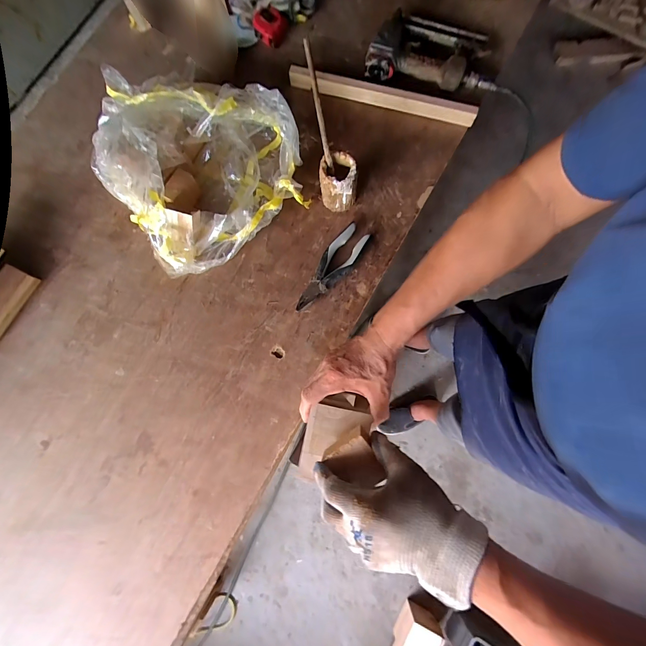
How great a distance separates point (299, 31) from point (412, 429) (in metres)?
1.251

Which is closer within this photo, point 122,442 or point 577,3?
point 122,442

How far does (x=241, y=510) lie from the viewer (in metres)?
0.526

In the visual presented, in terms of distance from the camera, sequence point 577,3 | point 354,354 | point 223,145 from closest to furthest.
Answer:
point 354,354 < point 223,145 < point 577,3

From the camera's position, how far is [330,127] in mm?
641

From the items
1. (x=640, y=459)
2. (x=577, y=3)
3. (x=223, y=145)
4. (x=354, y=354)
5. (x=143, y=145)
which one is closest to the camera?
(x=640, y=459)

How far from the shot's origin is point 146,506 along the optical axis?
0.533 meters

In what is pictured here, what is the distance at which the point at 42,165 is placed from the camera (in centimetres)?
64.3

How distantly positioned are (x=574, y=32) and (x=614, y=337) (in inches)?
60.68

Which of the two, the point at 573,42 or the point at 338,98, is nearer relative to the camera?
the point at 338,98

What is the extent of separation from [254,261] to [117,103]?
36.1 cm

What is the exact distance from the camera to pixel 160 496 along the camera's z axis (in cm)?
53.7

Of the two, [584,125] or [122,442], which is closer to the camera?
[584,125]

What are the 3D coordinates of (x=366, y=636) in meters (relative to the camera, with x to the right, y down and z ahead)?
(0.158, 1.134, 1.143)

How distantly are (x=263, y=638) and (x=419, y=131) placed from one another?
164.5 cm

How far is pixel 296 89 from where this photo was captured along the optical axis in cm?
66.1

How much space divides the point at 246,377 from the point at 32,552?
1.448 feet

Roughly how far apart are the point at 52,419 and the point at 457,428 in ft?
2.675

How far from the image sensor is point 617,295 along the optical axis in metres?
0.224

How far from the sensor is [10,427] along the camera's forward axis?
0.560m

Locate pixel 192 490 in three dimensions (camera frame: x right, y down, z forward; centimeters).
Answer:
(-22.3, 28.5, 53.8)

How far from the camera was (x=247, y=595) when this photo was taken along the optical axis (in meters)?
1.150

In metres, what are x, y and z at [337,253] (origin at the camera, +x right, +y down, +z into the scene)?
(0.027, -0.132, 0.604)
